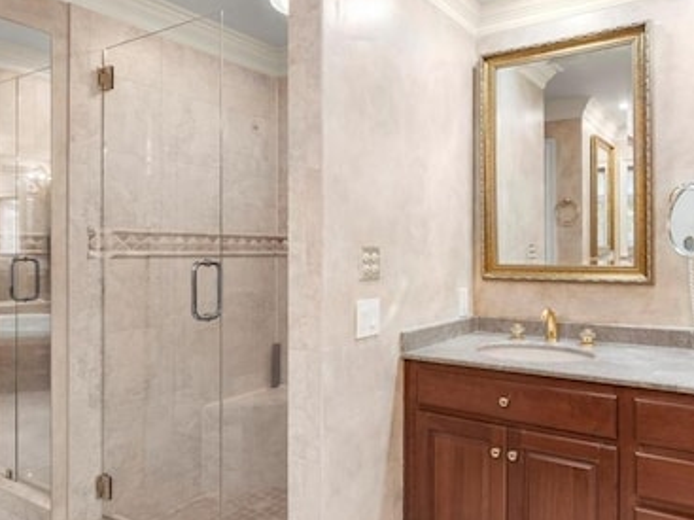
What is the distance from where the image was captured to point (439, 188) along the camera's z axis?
2330 mm

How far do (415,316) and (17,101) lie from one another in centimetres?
180

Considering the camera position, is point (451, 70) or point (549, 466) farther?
point (451, 70)

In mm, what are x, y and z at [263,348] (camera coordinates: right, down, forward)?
(-407, 458, 2960)

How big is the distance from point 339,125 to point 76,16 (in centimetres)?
149

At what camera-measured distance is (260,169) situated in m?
2.93

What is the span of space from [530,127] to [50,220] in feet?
6.87

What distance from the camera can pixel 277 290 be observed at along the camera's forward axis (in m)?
2.90

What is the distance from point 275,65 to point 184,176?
72 centimetres

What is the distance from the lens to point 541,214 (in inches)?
94.6

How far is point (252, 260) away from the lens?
3019 millimetres

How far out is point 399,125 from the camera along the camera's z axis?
6.88 ft

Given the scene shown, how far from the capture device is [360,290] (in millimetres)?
1912

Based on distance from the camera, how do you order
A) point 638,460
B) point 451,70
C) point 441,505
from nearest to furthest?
point 638,460, point 441,505, point 451,70

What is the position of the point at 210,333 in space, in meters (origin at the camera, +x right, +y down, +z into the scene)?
(-0.68, 0.38, 3.01)

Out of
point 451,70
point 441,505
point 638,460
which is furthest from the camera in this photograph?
point 451,70

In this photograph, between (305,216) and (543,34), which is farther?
(543,34)

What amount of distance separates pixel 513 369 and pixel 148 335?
1.82m

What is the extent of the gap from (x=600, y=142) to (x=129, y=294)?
224 cm

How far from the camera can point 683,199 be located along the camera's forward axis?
1.98 meters

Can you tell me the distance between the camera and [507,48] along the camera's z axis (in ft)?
8.12

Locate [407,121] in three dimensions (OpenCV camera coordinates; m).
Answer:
(0.24, -0.53, 2.14)
